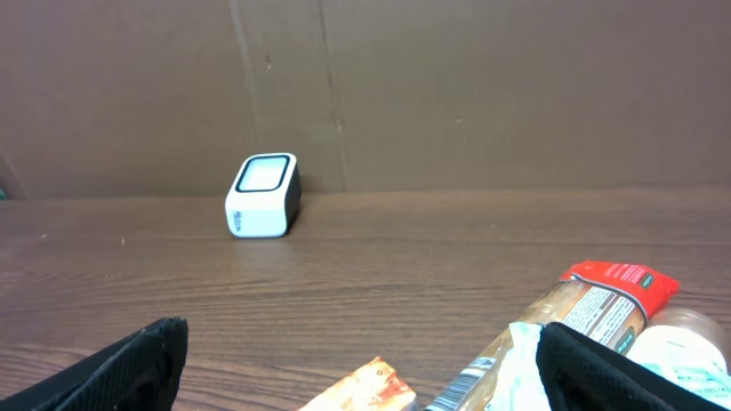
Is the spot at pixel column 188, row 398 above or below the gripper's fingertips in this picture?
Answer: The spot at pixel column 188, row 398 appears below the gripper's fingertips in the picture.
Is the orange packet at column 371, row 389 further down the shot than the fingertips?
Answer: Yes.
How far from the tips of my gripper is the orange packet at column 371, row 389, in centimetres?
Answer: Something like 19.0 centimetres.
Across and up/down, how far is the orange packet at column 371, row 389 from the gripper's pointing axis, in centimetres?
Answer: You'd move 0.6 centimetres to the right and 15.5 centimetres down.
